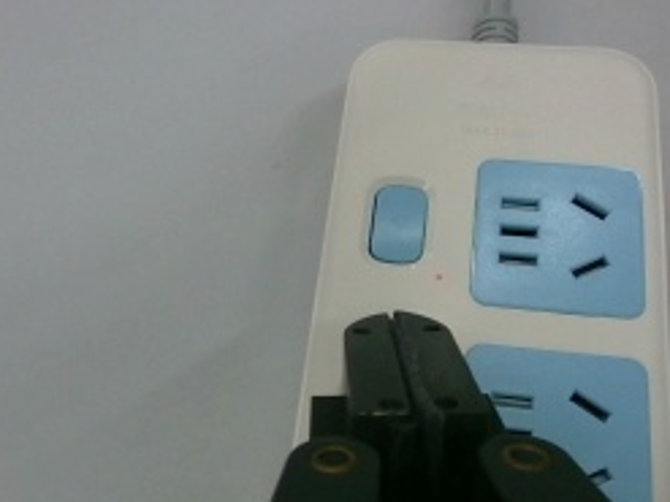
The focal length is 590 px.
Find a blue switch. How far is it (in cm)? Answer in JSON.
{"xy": [400, 223], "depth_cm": 12.5}
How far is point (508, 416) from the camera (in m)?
0.110
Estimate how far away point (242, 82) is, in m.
0.175
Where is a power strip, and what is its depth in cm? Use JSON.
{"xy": [500, 147], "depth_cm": 12.9}
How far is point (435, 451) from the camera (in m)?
0.075
